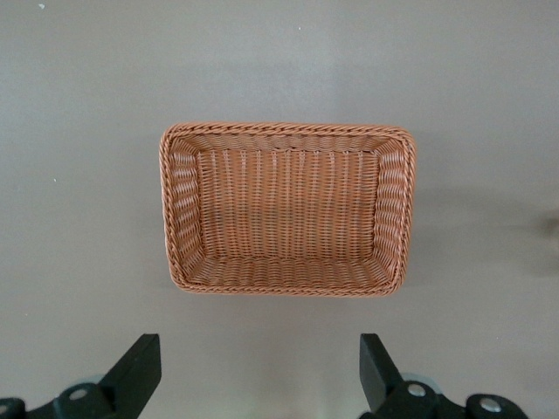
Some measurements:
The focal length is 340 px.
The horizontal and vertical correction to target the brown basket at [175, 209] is 141mm left and 39mm up.
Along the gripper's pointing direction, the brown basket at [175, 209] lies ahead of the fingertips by 318mm.
